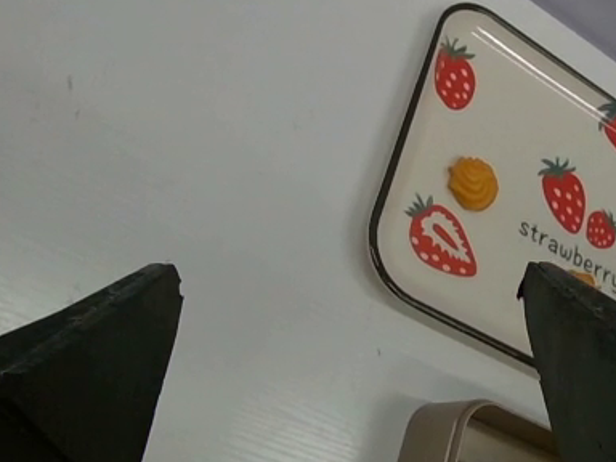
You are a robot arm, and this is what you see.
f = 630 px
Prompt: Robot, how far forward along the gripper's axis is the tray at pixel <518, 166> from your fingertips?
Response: 25.4 centimetres.

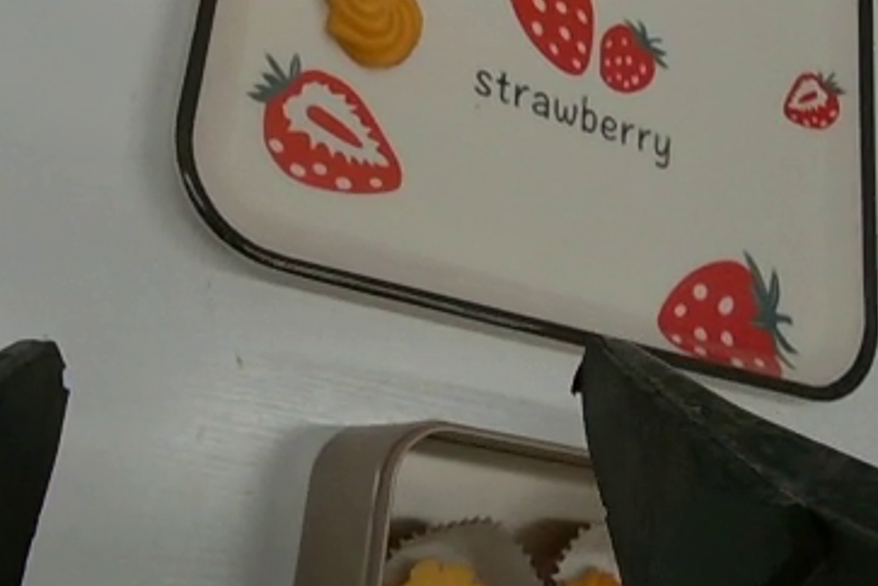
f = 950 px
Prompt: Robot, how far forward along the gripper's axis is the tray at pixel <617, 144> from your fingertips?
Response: 22.2 centimetres.

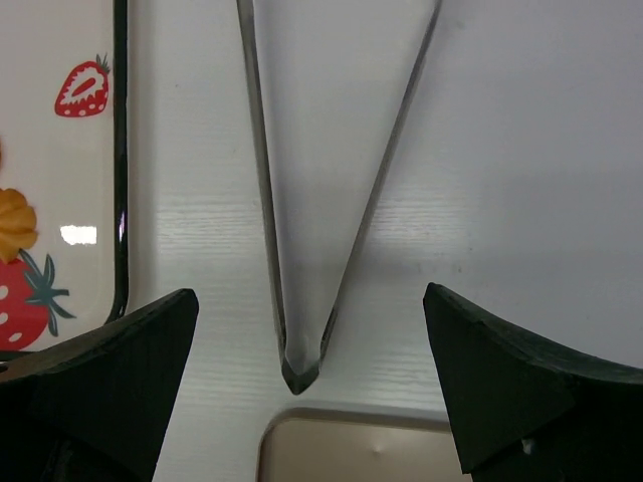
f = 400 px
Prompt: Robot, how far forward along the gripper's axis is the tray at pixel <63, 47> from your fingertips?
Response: 15.0 centimetres.

